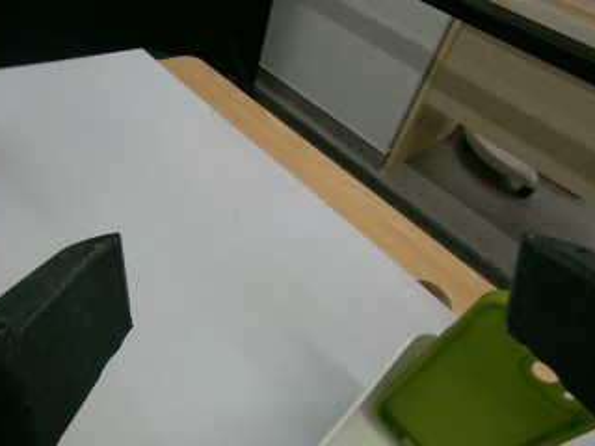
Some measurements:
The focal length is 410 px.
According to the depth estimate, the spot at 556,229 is 164.7 centimetres from the camera.
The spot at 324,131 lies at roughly 174.7 centimetres from the camera.
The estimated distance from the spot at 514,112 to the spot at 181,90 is 109.5 centimetres.
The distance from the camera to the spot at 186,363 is 30.0 centimetres.
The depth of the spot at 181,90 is 56.4 centimetres.
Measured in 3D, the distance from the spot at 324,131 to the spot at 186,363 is 154.4 centimetres.
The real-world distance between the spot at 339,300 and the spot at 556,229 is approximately 161.4 centimetres.
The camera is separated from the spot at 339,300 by 37.6 centimetres.
